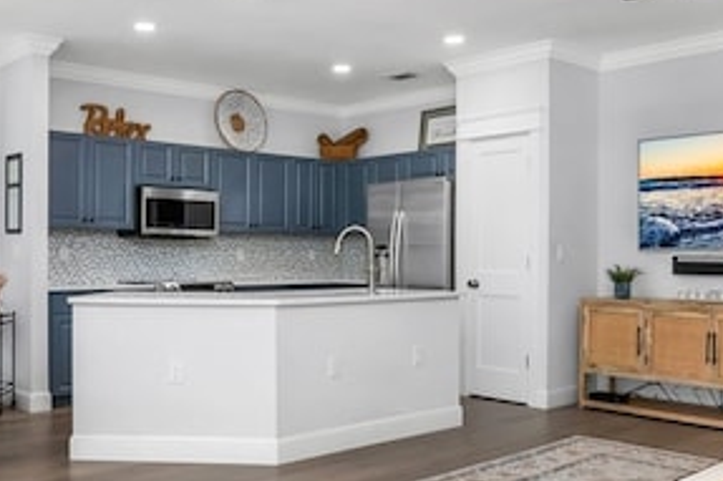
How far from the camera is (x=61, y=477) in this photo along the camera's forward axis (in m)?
4.09

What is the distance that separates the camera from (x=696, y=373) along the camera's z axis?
18.6ft

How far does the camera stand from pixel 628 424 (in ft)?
18.5

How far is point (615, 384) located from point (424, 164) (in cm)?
249

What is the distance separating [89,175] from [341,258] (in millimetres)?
2987

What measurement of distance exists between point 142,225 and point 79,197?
0.57 m

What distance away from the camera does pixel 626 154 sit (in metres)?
6.49

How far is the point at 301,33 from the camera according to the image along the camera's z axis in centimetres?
579

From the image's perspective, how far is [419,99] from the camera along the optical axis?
7.89 meters

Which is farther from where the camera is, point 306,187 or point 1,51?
point 306,187

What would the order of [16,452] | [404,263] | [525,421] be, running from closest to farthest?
[16,452] < [525,421] < [404,263]

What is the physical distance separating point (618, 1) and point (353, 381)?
2.78m

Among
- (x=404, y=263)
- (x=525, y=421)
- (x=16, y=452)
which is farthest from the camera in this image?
(x=404, y=263)

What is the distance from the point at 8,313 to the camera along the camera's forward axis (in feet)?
19.8

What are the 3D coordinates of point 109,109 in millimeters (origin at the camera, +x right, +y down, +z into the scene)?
(-2120, -1096, 6955)

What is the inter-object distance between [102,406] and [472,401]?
295cm

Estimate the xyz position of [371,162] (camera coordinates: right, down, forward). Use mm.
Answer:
(84, -740, 8036)

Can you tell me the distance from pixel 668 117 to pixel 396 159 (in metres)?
2.46

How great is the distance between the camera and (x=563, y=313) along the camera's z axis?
248 inches

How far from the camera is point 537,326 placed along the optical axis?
6223 mm

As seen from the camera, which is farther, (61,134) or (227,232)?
(227,232)

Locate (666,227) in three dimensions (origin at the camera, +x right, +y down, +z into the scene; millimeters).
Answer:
(2180, -86, 6172)

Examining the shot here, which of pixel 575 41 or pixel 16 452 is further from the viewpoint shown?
pixel 575 41
